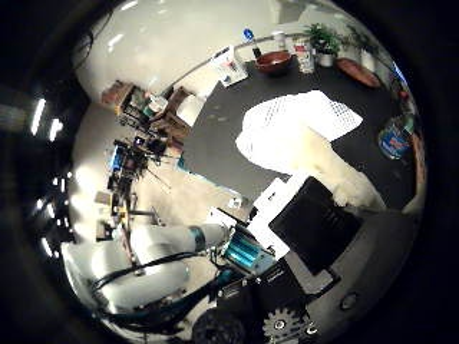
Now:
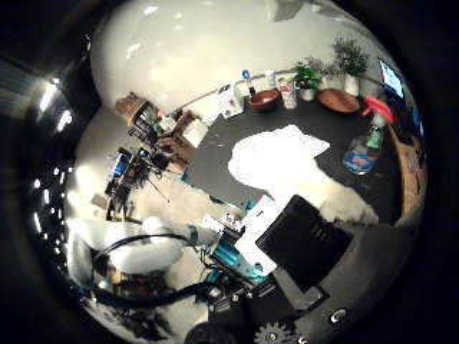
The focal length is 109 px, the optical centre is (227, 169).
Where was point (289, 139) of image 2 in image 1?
[318, 106]
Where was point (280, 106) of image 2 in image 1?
[294, 70]
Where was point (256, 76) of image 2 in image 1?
[259, 39]
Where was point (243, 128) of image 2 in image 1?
[250, 95]
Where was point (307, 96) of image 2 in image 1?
[325, 62]
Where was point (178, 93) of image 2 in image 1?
[167, 72]
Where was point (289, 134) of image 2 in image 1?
[313, 99]
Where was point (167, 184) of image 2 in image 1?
[166, 170]
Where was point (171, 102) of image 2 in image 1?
[160, 82]
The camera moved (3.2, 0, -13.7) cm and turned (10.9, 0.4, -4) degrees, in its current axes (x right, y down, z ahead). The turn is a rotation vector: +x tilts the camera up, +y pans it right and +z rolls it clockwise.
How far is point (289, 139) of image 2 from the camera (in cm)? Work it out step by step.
Match in image 1: (318, 106)
Lens distortion: too large to triangulate
Depth by eye ≈ 40.7 cm
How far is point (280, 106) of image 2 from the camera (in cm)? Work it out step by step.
Match in image 1: (294, 70)
Lens distortion: too large to triangulate
Depth by eye ≈ 58.3 cm
